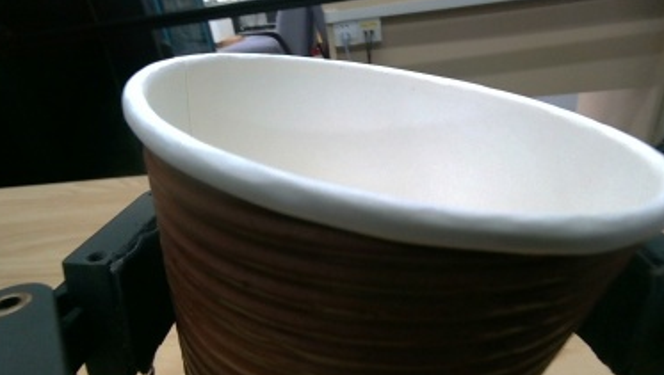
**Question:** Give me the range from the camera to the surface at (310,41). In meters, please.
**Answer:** Roughly 3.533 m from the viewpoint.

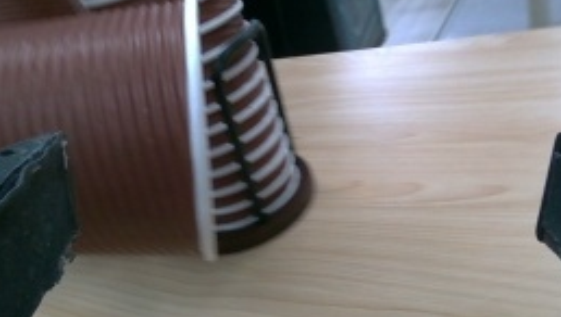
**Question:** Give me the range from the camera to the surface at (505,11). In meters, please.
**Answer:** Roughly 2.238 m from the viewpoint.

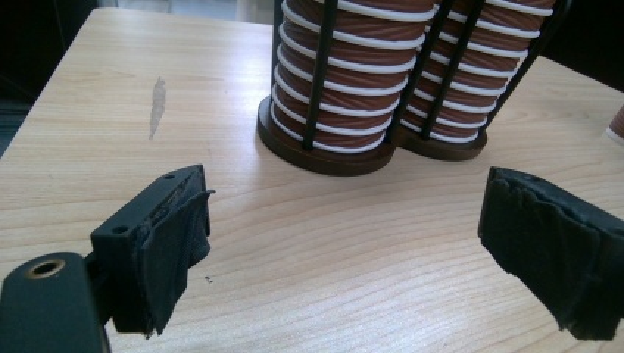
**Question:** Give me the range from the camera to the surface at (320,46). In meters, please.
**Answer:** Roughly 0.165 m from the viewpoint.

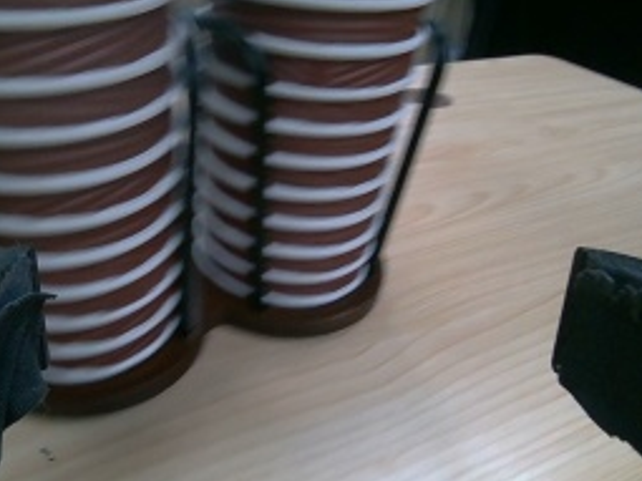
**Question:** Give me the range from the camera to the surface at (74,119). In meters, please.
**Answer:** Roughly 0.142 m from the viewpoint.

